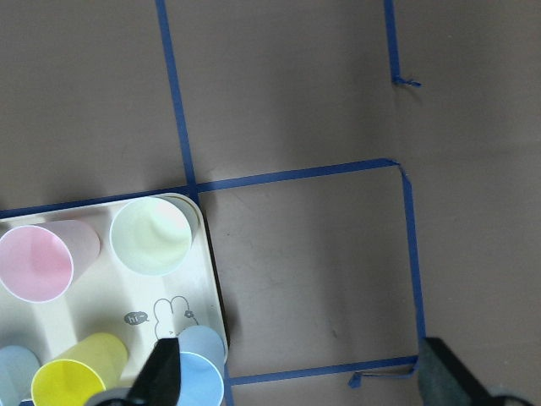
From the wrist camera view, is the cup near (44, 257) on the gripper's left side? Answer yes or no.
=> yes
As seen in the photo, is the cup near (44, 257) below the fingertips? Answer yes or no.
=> no
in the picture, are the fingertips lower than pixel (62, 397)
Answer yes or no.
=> no
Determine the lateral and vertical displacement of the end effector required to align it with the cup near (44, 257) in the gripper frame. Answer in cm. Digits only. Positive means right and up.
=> [-26.3, -3.0]
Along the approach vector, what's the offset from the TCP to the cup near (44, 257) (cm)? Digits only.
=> 26.3
